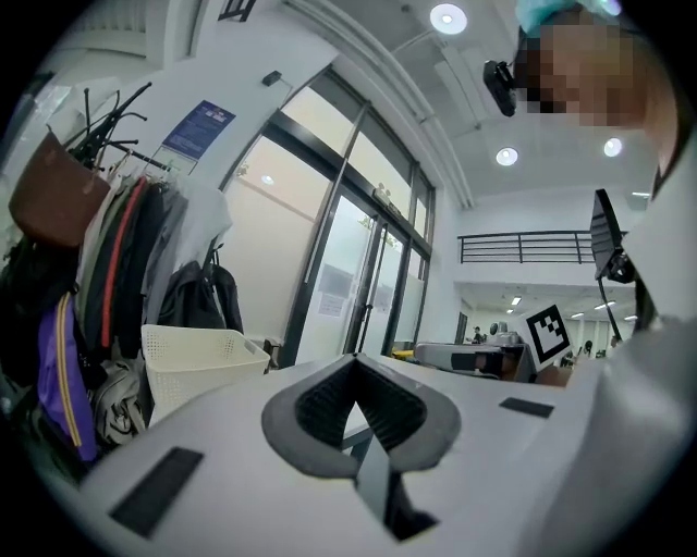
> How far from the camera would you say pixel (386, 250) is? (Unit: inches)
92.7 in
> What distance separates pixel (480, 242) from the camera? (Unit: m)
3.648 m
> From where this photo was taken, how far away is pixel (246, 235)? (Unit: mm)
1190 mm
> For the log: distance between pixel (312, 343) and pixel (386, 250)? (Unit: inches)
62.6 in
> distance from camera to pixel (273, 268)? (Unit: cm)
135.0 cm
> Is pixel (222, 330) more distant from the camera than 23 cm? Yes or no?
Yes
